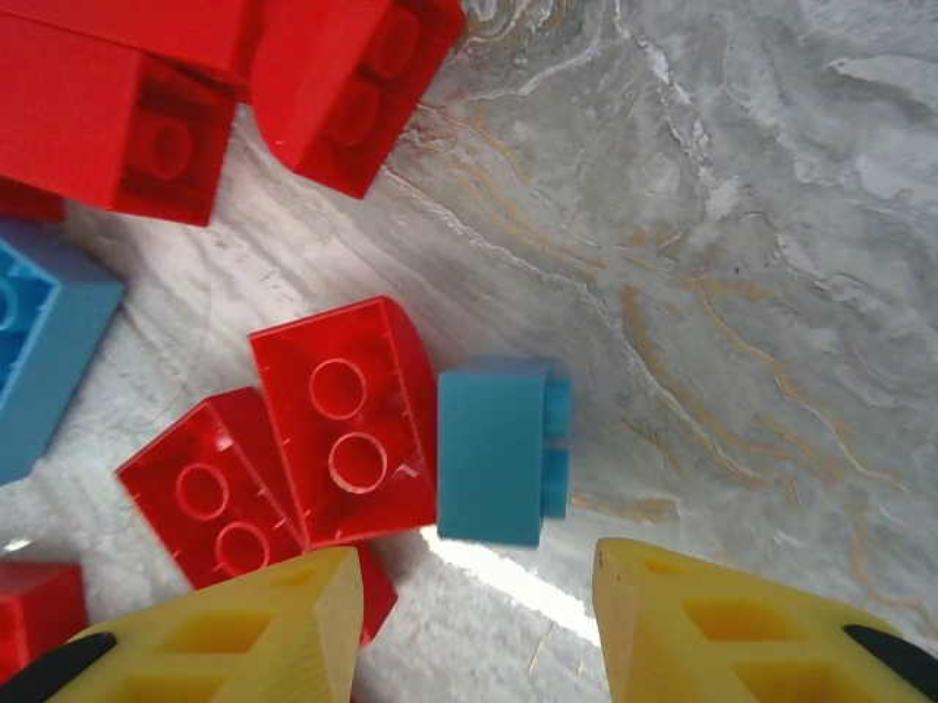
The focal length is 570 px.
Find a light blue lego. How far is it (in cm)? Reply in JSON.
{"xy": [503, 406], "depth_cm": 10.3}
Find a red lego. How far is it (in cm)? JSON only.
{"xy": [346, 374], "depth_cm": 12.2}
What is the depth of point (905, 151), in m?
0.114
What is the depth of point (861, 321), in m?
0.119
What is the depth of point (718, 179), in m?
0.121
